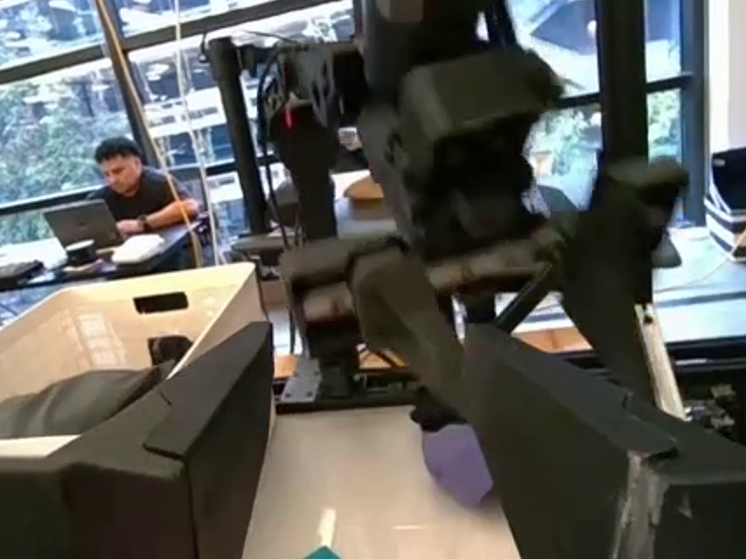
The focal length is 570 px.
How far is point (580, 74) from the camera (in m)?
3.16
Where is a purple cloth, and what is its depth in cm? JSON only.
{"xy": [451, 449], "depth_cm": 54.8}
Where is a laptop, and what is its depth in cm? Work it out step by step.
Location: (82, 220)
Edges: (54, 235), (113, 220)
Size in the image = √((113 − 54)² + (235 − 220)²) = 61 px
True size ≈ 26.5 cm
Depth = focal length × true size ÷ size in the image = 570 × 26.5 ÷ 61 = 247.6 cm
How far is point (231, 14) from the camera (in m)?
3.33
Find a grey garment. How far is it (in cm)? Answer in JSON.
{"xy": [82, 400], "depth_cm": 47.0}
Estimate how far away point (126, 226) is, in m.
2.46
